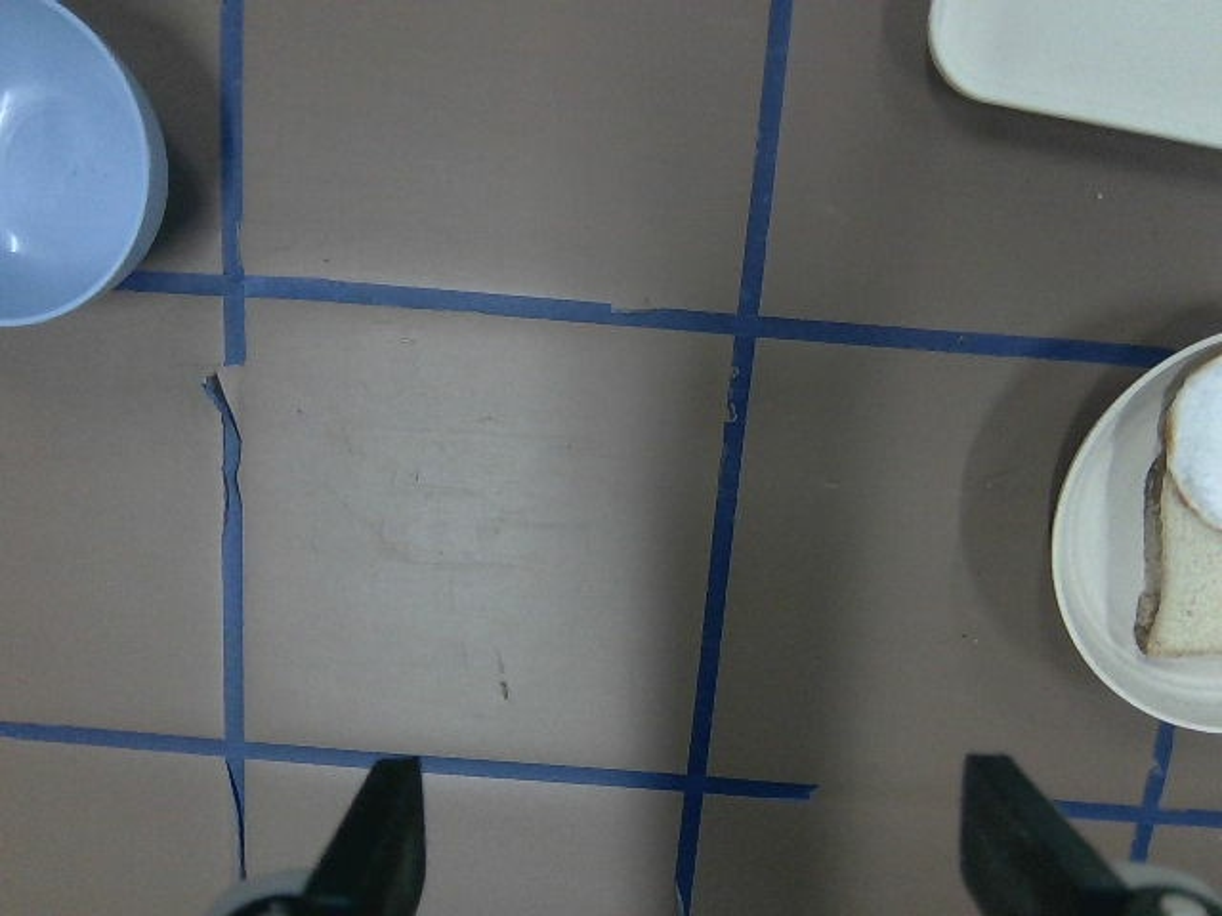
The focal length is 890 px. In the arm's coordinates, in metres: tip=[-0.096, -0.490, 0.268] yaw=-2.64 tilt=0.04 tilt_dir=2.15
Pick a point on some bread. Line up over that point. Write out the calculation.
Bread: at (1180, 602)
Going straight down, the gripper lands at: (643, 493)
Offset right in the image ≈ 0.255 m
Offset up in the image ≈ -0.057 m
Image right, in the arm's axes = (cos(yaw), sin(yaw)) = (cos(-2.64), sin(-2.64)) = (-0.877, -0.481)
Image up, in the arm's axes = (-sin(yaw), cos(yaw)) = (0.481, -0.877)
Move = offset right × image right + offset up × image up = 0.255 × (-0.877, -0.481) + (-0.057) × (0.481, -0.877) = (-0.251, -0.073) m
Goal = tip + move = (-0.096, -0.490) + (-0.251, -0.073) = (-0.347, -0.563) m
Length of the move = √((-0.251)² + (-0.073)²) = 0.261 m
Lined up before the move (within 0.02 m)? 0.261 ≥ 0.02, so no
